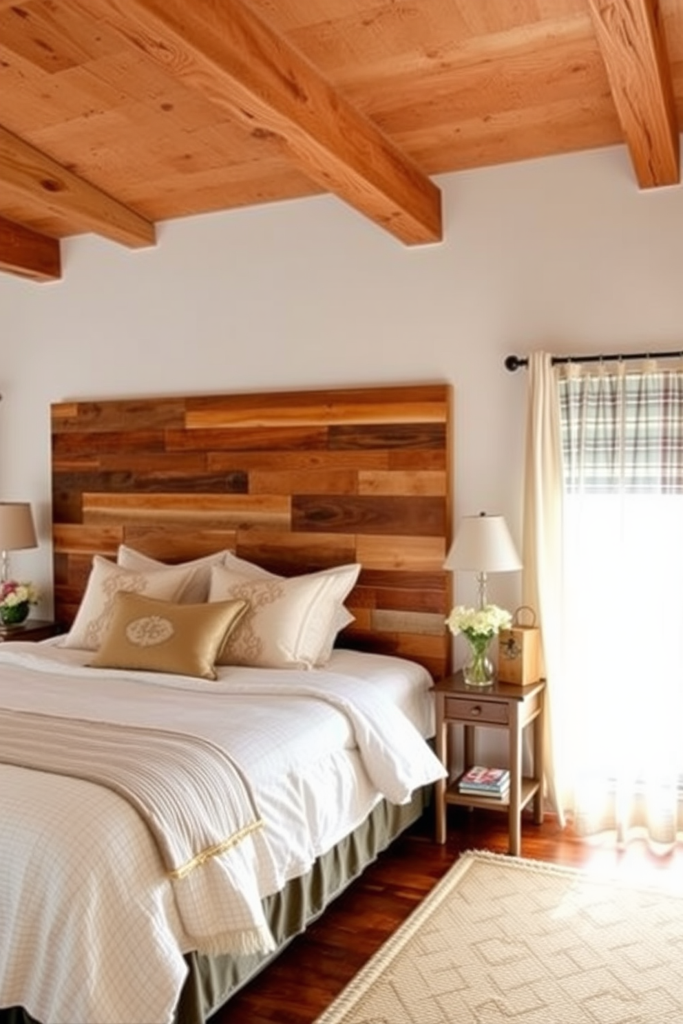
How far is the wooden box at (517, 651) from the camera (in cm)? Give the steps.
Endpoints: (522, 605), (521, 687)
Real size ≈ 31.9 cm
Size in pixels = √((522 − 521)² + (687 − 605)²) = 82 px
Focal length ≈ 890 px
Depth = focal length × real size ÷ size in pixels = 890 × 31.9 ÷ 82 = 346.2 cm
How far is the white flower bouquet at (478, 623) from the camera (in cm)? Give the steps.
Endpoints: (445, 622), (512, 618)
Real size ≈ 26.0 cm
Size in pixels = √((512 − 445)² + (622 − 618)²) = 67 px
Depth = focal length × real size ÷ size in pixels = 890 × 26.0 ÷ 67 = 345.4 cm
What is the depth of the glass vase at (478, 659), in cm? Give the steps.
Endpoints: (478, 638), (478, 687)
Real size ≈ 19.5 cm
Size in pixels = 687 − 638 = 49 px
Depth = focal length × real size ÷ size in pixels = 890 × 19.5 ÷ 49 = 354.2 cm
